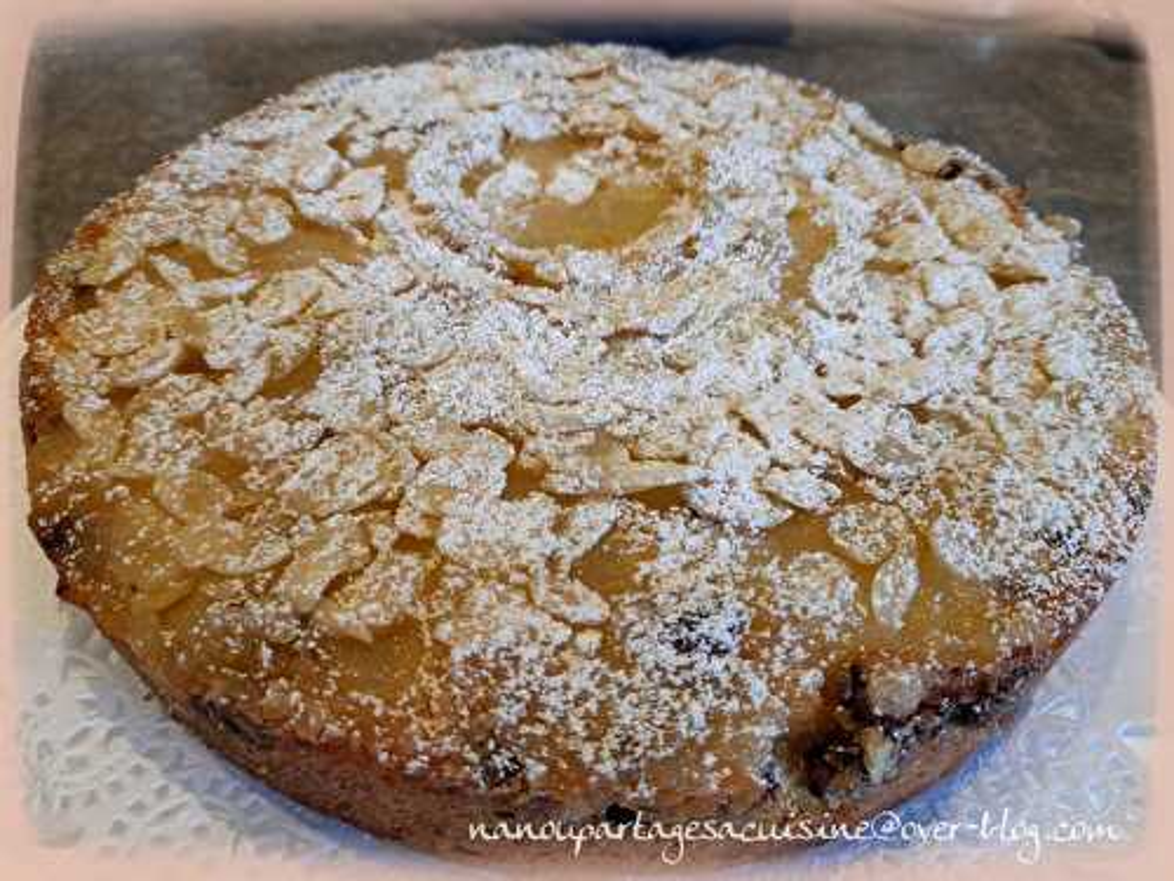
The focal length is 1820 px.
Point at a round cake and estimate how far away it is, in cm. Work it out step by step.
Pixel: (585, 440)
Edges: (31, 421), (1149, 468)
Size in pixels = √((1149 − 31)² + (468 − 421)²) = 1119 px
Actual size ≈ 23.5 cm
Depth = focal length × actual size ÷ size in pixels = 1820 × 23.5 ÷ 1119 = 38.2 cm
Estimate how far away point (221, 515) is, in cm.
36.8
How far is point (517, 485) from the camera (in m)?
0.372
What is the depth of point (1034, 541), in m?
0.375
